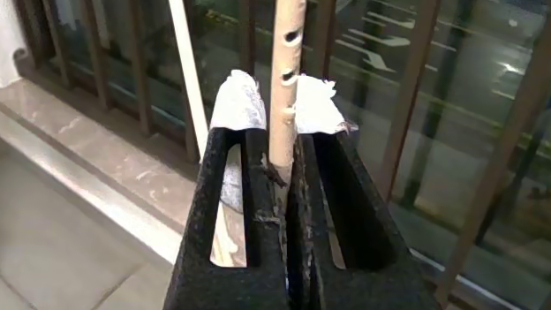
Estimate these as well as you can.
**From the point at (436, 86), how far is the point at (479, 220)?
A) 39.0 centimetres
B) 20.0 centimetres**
B

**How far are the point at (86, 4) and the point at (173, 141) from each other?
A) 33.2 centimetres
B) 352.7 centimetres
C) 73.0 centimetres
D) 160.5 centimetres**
A

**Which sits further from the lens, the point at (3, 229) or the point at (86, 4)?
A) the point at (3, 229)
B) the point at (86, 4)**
A

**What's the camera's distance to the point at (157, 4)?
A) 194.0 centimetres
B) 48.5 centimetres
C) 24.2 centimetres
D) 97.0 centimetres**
D

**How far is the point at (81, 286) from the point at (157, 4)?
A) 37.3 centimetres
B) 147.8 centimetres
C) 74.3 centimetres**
C

